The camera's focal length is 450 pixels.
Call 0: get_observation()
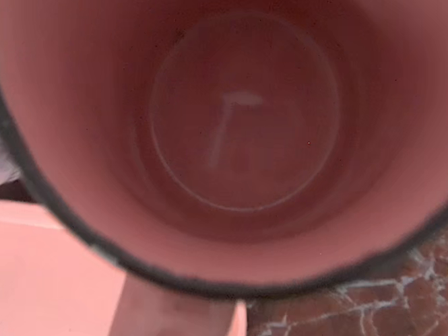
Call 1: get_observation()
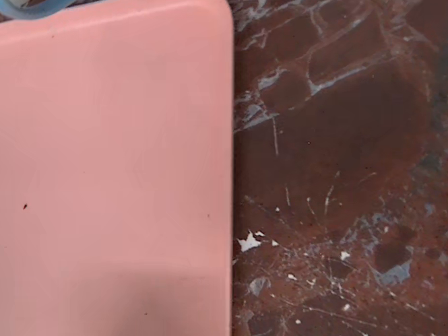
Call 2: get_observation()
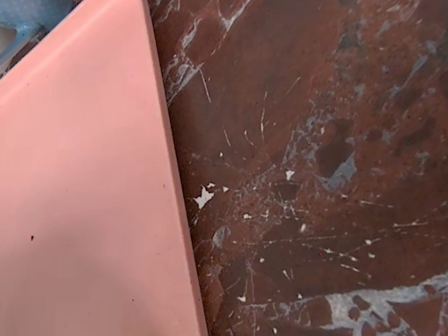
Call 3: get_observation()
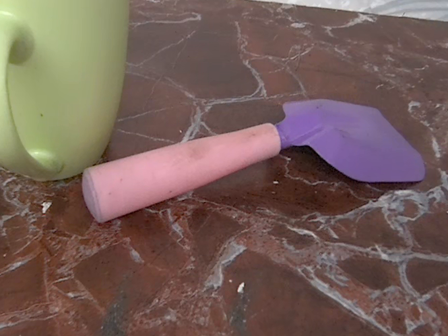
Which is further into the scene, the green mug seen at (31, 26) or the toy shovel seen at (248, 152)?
The toy shovel.
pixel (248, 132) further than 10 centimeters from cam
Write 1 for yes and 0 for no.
1
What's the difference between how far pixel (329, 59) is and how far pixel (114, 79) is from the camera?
15.0 centimeters.
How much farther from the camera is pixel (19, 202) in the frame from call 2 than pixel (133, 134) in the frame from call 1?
5.5 centimeters.
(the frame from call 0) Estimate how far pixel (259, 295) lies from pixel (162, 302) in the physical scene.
1.7 centimeters.
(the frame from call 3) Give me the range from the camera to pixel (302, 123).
25.3 centimeters.
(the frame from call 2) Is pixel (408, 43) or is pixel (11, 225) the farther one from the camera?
Pixel (11, 225).
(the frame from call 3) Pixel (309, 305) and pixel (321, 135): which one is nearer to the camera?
Pixel (309, 305).
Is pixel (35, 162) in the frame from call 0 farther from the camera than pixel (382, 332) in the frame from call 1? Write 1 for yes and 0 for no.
0
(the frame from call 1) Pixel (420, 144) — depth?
24.6 centimeters.
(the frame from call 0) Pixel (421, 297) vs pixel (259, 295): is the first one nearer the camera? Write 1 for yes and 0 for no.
0
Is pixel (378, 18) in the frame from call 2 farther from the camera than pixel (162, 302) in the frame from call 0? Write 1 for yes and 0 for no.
1
